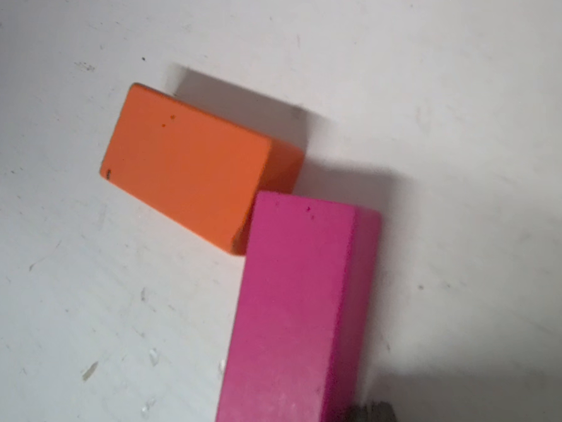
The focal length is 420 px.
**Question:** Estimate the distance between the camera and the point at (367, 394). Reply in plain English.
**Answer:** 10.2 centimeters.

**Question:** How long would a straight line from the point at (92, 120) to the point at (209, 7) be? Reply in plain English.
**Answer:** Straight line: 6.2 centimeters.

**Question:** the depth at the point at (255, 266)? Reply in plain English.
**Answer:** Approximately 10.6 centimeters.

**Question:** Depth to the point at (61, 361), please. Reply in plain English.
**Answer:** Roughly 16.6 centimeters.

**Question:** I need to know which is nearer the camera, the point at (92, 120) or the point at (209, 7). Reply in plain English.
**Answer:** Looks like the point at (209, 7).

